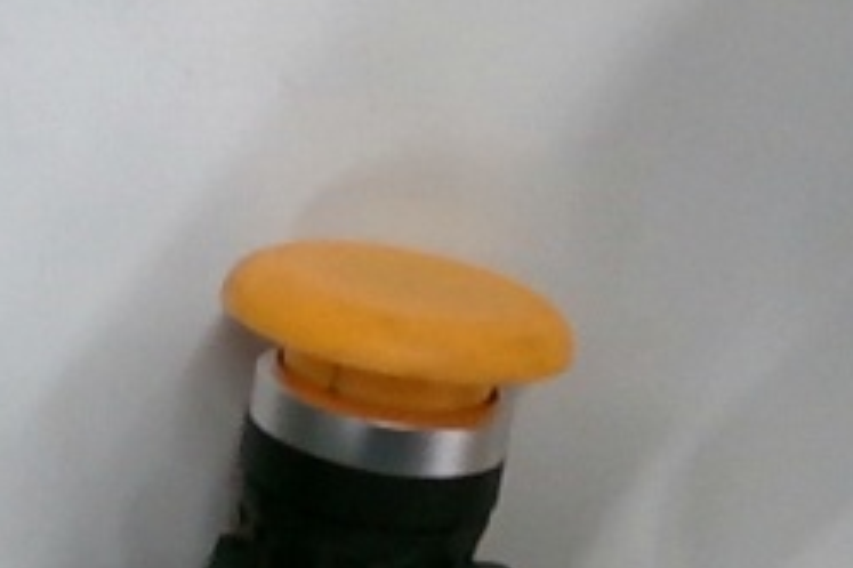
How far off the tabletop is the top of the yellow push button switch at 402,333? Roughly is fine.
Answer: 10 inches.
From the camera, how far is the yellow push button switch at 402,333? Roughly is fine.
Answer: 5 inches.
